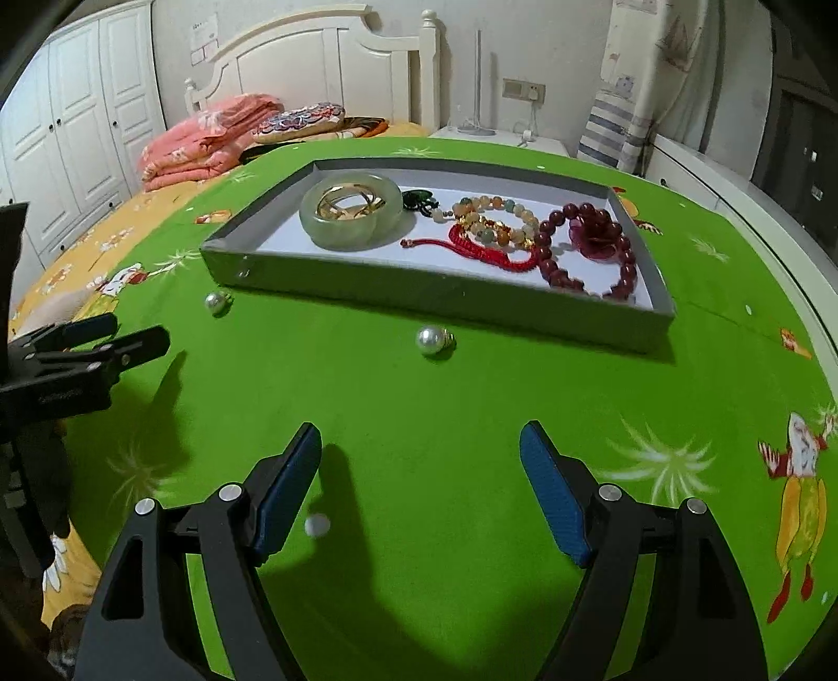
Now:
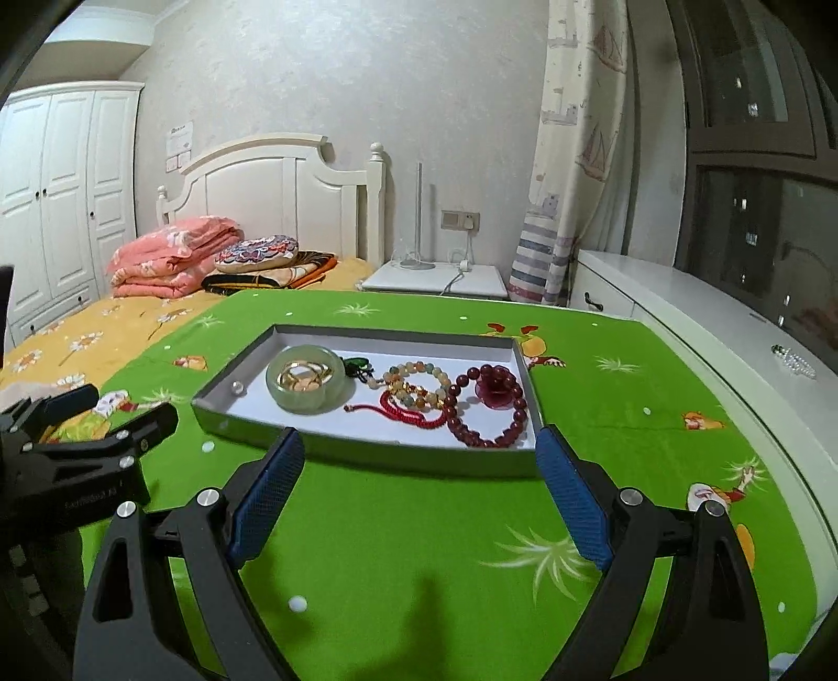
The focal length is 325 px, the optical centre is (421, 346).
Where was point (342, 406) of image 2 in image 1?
[398, 241]
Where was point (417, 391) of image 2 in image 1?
[497, 226]
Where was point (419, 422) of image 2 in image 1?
[501, 263]
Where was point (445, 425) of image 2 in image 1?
[537, 269]
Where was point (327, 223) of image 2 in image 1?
[376, 90]
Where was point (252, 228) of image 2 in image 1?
[293, 101]
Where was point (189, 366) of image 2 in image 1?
[212, 221]
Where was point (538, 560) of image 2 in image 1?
[655, 473]
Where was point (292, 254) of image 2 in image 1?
[338, 119]
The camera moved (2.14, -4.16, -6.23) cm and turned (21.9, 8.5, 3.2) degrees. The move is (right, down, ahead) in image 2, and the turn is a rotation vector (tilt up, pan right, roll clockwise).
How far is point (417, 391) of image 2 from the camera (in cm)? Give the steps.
In image 1: (497, 226)
Lens distortion: too large to triangulate
Estimated depth: about 30.2 cm
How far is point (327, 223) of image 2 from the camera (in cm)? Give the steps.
In image 1: (376, 90)
Lens distortion: too large to triangulate
Estimated depth: about 144.7 cm
